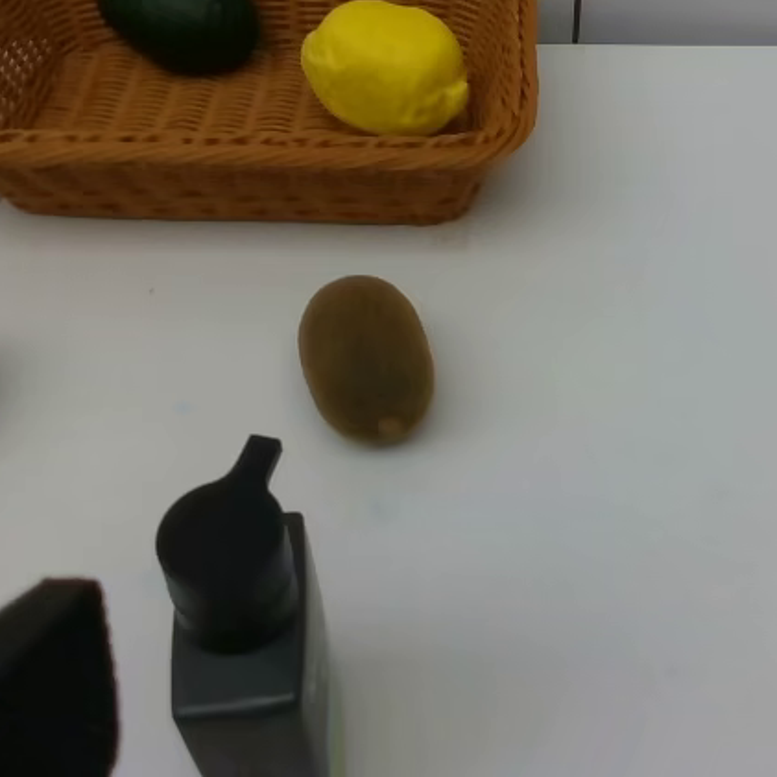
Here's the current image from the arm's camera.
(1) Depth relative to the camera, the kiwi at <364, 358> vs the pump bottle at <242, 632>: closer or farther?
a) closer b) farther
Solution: b
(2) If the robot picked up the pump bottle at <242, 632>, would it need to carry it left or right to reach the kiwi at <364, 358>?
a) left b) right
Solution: b
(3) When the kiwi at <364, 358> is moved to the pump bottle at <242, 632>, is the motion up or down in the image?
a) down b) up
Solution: a
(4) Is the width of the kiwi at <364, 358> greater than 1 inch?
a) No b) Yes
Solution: b
